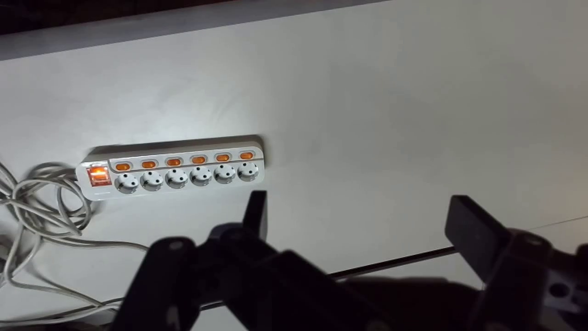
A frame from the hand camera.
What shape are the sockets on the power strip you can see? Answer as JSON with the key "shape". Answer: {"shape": "round"}
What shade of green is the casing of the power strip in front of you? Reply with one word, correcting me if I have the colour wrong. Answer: White
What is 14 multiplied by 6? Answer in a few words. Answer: It is 84.
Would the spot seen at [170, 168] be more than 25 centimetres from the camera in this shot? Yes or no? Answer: Yes
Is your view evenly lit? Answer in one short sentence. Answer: No, the surface is brighter in some areas and the edges of the view are dim.
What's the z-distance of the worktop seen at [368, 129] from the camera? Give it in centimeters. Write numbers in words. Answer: Sixty-seven centimetres
